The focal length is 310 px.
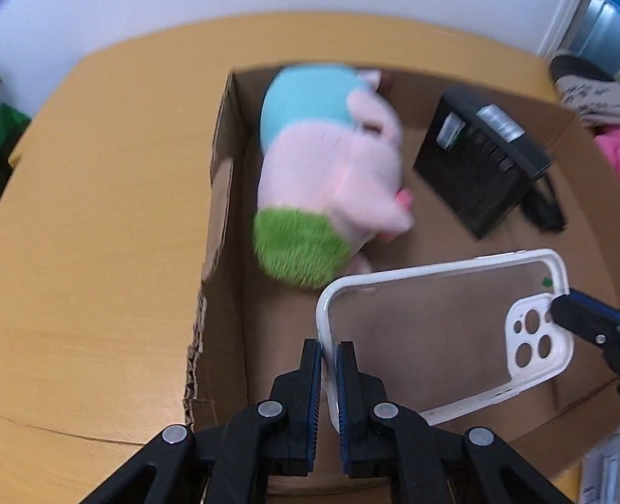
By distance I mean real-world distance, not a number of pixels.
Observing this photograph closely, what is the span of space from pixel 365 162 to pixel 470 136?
0.103m

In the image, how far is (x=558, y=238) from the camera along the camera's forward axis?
260 mm

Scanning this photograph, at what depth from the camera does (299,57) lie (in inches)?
16.41

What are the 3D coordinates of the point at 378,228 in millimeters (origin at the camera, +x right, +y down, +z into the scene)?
(38, -13, 169)

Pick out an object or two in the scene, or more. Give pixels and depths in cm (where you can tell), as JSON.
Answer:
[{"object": "folded cloth", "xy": [613, 100]}, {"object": "open cardboard box", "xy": [222, 200], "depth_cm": 16.3}, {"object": "yellow wooden table", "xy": [91, 240], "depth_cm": 24.6}]

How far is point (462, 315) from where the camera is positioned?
0.212m

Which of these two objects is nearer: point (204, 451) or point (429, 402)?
point (204, 451)

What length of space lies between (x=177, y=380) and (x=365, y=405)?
0.553 ft

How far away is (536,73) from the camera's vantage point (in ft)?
1.686

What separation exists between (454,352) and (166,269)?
236mm

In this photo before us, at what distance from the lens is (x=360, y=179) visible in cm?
16.3

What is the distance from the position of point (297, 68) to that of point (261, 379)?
232mm

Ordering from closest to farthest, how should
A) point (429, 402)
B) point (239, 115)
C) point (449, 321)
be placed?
point (429, 402) < point (449, 321) < point (239, 115)

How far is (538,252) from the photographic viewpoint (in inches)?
5.39

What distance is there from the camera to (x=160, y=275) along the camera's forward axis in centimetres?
23.2

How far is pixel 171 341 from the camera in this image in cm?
20.7

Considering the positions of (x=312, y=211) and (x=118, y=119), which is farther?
(x=118, y=119)

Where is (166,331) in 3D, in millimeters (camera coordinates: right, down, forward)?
(-110, 59, 211)
